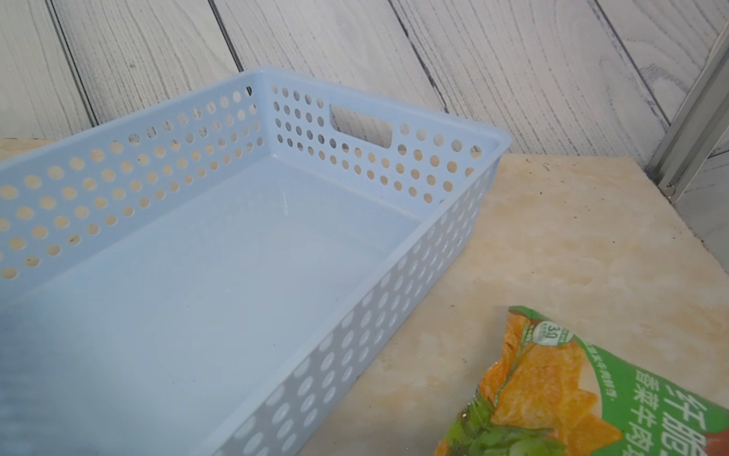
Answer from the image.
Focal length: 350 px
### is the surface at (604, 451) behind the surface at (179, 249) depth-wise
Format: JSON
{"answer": false}

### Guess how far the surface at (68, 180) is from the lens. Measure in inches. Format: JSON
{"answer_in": 9}

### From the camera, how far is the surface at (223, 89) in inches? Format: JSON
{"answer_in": 12}

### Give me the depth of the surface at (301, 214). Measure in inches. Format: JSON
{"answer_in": 12}

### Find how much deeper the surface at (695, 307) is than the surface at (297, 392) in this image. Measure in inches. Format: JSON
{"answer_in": 4}

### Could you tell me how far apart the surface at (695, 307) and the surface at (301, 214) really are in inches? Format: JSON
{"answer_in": 11}

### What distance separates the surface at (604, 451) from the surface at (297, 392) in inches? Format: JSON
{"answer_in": 5}

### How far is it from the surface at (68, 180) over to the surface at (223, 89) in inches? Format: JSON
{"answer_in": 5}

